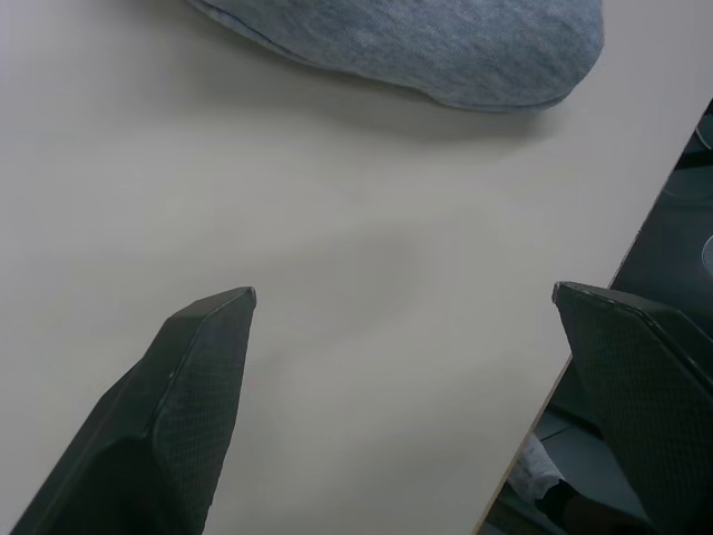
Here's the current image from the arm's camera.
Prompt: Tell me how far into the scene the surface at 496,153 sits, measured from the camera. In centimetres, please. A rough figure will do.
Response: about 16 cm

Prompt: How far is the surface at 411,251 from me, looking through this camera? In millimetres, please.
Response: about 150 mm

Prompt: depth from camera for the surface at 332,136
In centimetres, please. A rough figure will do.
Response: about 15 cm

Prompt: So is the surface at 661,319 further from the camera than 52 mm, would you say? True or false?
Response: true

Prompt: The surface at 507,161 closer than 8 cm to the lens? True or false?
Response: false

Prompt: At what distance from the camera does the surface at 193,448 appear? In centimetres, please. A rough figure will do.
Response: about 7 cm

